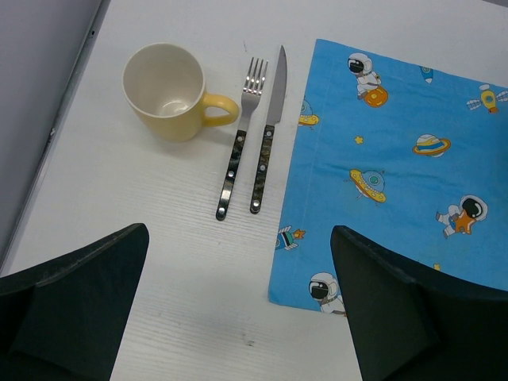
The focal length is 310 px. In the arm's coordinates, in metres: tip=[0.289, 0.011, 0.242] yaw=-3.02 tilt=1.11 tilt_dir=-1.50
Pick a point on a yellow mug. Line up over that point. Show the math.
Yellow mug: pixel (166, 91)
Going straight down, the gripper lands at: (224, 251)
Gap right in the picture ≈ -0.078 m
Gap up in the picture ≈ 0.188 m
Picture right, in the arm's axes = (cos(yaw), sin(yaw)) = (cos(-3.02), sin(-3.02)) = (-0.993, -0.121)
Picture up, in the arm's axes = (-sin(yaw), cos(yaw)) = (0.121, -0.993)
Move = gap right · picture right + gap up · picture up = -0.078 · (-0.993, -0.121) + 0.188 · (0.121, -0.993) = (0.100, -0.177) m
Target = tip + move = (0.289, 0.011) + (0.100, -0.177) = (0.389, -0.166) m
Distance to move = √(0.100² + (-0.177)²) = 0.203 m
Lined up before the move (within 0.02 m)? 0.203 ≥ 0.02, so no
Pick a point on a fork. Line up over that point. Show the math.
Fork: pixel (238, 151)
Going straight down, the gripper lands at: (224, 251)
Gap right in the picture ≈ 0.013 m
Gap up in the picture ≈ 0.122 m
Picture right, in the arm's axes = (cos(yaw), sin(yaw)) = (cos(-3.02), sin(-3.02)) = (-0.993, -0.121)
Picture up, in the arm's axes = (-sin(yaw), cos(yaw)) = (0.121, -0.993)
Move = gap right · picture right + gap up · picture up = 0.013 · (-0.993, -0.121) + 0.122 · (0.121, -0.993) = (0.002, -0.123) m
Target = tip + move = (0.289, 0.011) + (0.002, -0.123) = (0.291, -0.112) m
Distance to move = √(0.002² + (-0.123)²) = 0.123 m
Lined up before the move (within 0.02 m)? 0.123 ≥ 0.02, so no
